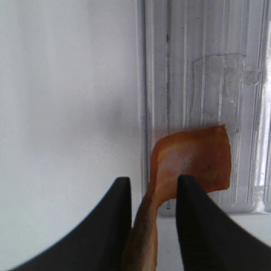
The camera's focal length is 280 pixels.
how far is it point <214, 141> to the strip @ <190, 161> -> ~1.9cm
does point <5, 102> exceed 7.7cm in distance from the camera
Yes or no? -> yes
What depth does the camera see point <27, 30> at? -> I'd say 15.4cm.
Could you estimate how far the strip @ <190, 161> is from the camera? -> That's 17.2cm.
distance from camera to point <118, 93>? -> About 16.5cm from the camera.
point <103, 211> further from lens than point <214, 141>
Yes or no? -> no
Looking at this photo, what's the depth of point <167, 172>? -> Maybe 17.1cm.
